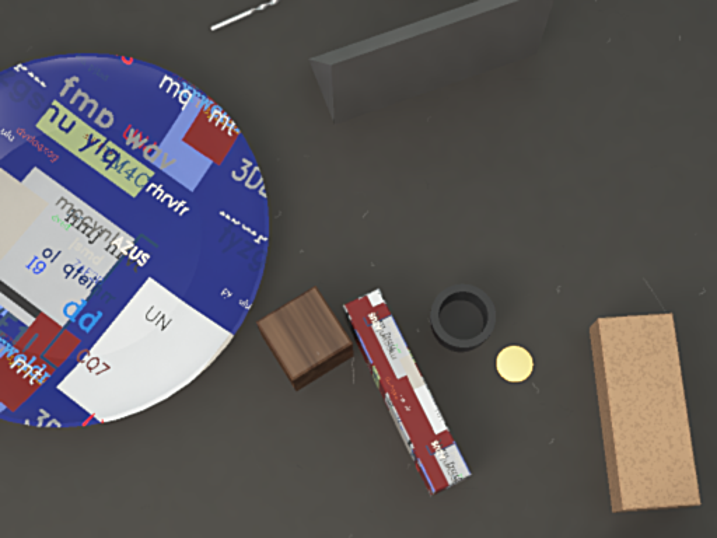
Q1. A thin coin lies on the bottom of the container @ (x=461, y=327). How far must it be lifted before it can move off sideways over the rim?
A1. About 0.6 inches.

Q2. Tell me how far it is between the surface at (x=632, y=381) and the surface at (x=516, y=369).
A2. About 2.6 inches.

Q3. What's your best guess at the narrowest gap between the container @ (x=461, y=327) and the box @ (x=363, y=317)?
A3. About 0.7 inches.

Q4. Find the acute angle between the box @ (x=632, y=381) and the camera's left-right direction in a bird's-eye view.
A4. About 86°.

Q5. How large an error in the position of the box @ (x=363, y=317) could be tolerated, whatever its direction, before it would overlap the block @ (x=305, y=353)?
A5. About 0.2 inches.

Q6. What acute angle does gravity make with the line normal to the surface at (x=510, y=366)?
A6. About 0°.

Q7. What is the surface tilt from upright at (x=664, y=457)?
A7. About 90°.

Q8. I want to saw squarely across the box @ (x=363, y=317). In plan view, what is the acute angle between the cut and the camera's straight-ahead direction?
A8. About 65°.

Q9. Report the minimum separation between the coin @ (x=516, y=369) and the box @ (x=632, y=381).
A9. About 1.4 inches.

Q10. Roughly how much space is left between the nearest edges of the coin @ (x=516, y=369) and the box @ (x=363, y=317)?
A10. About 1.7 inches.

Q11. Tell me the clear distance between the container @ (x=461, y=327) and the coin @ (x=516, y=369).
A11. About 0.4 inches.

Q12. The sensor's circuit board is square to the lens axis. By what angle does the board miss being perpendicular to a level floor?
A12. About 74°.

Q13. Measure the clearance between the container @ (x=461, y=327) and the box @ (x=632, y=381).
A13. About 2.2 inches.

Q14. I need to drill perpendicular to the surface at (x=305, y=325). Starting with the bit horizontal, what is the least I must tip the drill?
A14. About 90°.

